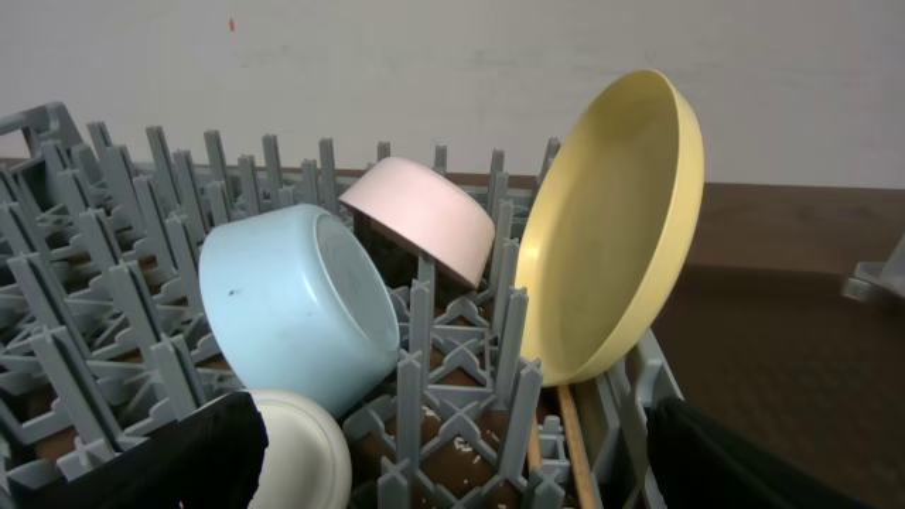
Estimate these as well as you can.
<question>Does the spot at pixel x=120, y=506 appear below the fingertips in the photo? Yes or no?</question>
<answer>Yes.</answer>
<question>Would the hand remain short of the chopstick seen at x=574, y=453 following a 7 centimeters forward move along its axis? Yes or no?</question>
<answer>Yes.</answer>
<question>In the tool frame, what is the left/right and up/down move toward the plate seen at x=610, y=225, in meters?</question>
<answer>In the gripper frame, pointing the fingers straight at the plate seen at x=610, y=225 calls for a shift of 0.093 meters to the right and 0.034 meters down.</answer>
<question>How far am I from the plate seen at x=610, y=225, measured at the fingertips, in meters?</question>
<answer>Roughly 0.211 meters.</answer>
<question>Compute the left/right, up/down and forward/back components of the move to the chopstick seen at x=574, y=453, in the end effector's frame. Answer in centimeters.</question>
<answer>Go 6.4 centimeters to the right, 13.1 centimeters down and 10.3 centimeters forward.</answer>
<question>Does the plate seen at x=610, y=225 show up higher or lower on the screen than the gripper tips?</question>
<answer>In the camera image, the plate seen at x=610, y=225 appears higher than the gripper tips.</answer>
